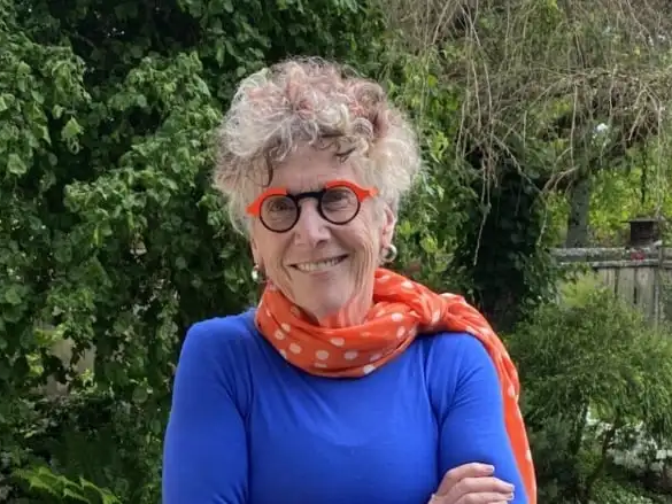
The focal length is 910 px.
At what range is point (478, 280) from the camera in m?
6.16

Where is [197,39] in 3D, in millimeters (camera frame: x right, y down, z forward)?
(-580, -887, 3784)

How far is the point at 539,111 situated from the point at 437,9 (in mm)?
683

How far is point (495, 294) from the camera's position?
6.17 metres

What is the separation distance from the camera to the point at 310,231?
4.20 feet

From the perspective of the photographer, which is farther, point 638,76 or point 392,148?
point 638,76

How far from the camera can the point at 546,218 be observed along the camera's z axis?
15.8ft

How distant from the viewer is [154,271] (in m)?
3.59

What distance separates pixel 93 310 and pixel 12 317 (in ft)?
0.93

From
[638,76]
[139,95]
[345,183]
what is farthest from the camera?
[638,76]

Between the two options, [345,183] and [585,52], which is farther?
[585,52]

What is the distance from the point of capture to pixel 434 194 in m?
3.71

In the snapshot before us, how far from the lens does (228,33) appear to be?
12.1 ft

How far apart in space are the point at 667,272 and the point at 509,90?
4544mm

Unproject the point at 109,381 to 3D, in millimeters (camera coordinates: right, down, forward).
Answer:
(-880, 505, 3521)

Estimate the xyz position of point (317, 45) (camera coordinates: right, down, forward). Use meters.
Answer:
(-0.08, -0.89, 3.89)

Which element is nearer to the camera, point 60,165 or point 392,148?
point 392,148

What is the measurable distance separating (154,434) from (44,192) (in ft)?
3.49

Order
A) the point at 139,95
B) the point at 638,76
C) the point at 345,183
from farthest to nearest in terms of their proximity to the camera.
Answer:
the point at 638,76 > the point at 139,95 > the point at 345,183

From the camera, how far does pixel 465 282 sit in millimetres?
5886

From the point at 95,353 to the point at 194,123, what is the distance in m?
1.00

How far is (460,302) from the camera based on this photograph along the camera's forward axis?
1459 millimetres

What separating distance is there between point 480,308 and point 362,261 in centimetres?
494
